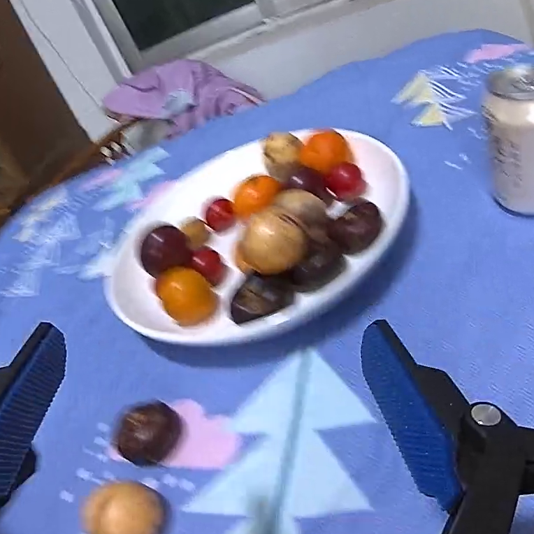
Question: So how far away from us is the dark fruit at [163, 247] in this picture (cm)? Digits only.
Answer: 30.7

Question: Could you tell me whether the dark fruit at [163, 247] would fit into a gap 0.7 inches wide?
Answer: no

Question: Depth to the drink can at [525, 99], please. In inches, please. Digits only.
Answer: 8.0

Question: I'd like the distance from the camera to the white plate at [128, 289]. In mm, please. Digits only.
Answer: 341

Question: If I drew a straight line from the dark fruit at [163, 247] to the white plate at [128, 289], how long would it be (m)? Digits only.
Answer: 0.060

